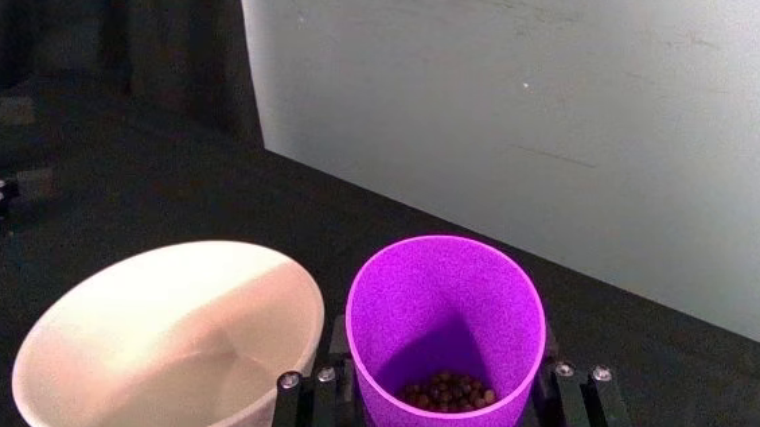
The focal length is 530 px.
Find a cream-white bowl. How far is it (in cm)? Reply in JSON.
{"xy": [155, 363], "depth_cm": 29.6}
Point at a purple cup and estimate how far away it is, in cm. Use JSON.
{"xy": [436, 302], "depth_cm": 16.4}
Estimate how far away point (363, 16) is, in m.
0.821
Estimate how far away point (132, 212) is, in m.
0.478
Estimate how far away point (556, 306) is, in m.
0.382
